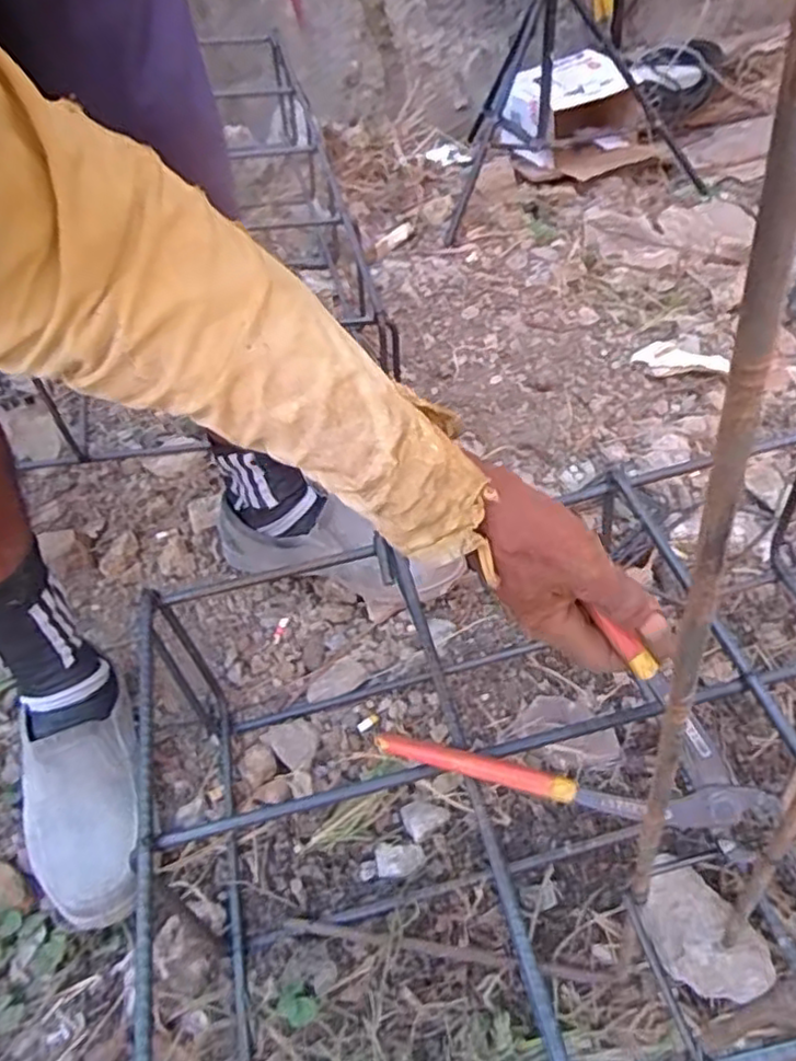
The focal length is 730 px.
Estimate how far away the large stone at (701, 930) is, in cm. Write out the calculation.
Endpoints: (651, 877), (768, 991)
True size ≈ 12.0 cm
Size in the image = √((768 - 651)² + (991 - 877)²) = 163 px
Depth = focal length · true size / size in the image = 730 · 12.0 / 163 = 53.7 cm
